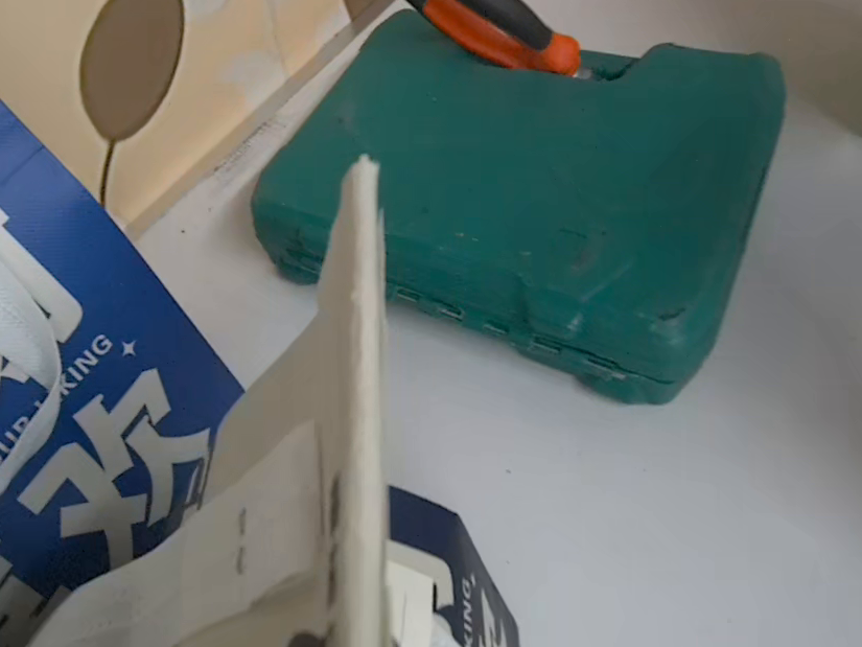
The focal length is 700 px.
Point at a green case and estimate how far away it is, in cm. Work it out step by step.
Pixel: (566, 194)
Edge pixels: (316, 108), (744, 244)
Size in the image = √((744 − 316)² + (244 − 108)²) = 449 px
Real size ≈ 23.3 cm
Distance from the camera = focal length × real size ÷ size in the image = 700 × 23.3 ÷ 449 = 36.3 cm
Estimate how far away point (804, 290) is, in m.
0.344
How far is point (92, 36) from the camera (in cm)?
43.0
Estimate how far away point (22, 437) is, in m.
0.253
